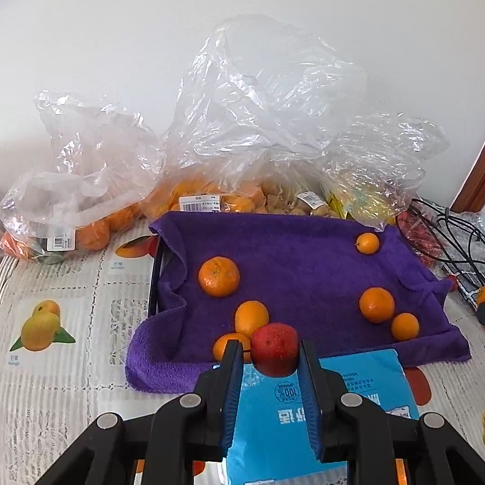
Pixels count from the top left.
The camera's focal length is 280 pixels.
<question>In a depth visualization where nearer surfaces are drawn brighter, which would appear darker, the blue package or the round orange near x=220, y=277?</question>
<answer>The round orange.</answer>
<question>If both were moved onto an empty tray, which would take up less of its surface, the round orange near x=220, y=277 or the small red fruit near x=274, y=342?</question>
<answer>The small red fruit.</answer>
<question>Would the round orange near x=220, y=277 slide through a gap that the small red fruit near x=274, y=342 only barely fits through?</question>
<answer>No.</answer>
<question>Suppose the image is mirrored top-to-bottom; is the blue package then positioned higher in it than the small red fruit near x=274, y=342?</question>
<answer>Yes.</answer>
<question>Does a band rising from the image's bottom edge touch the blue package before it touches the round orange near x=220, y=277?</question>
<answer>Yes.</answer>
